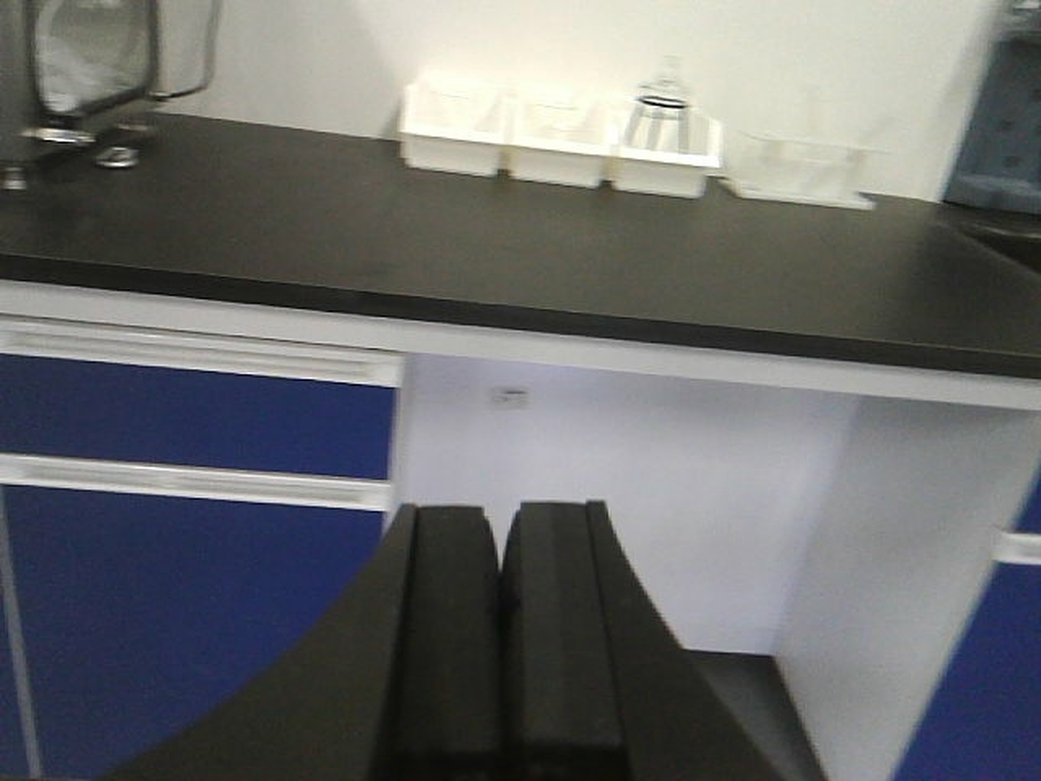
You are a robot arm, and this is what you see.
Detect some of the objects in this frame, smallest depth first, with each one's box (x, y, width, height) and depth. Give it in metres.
- blue drawer cabinet: [0, 321, 400, 457], 0.806 m
- blue drawer cabinet: [896, 482, 145, 299], 0.969 m
- black metal machine: [0, 0, 220, 190], 0.981 m
- small metal knob: [94, 145, 46, 24], 1.000 m
- white plastic bin: [613, 109, 111, 90], 1.180 m
- white plastic bin: [507, 91, 103, 96], 1.183 m
- white plastic bin: [400, 75, 107, 101], 1.189 m
- white plastic bin: [725, 135, 152, 75], 1.293 m

